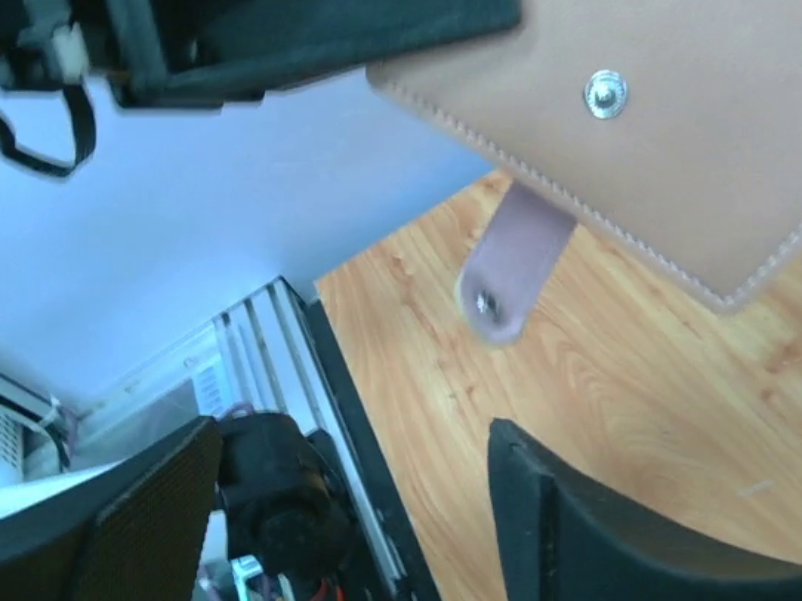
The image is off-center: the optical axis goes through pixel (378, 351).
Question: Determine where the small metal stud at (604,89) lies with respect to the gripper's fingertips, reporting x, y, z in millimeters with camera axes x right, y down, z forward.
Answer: (54, -75, -15)

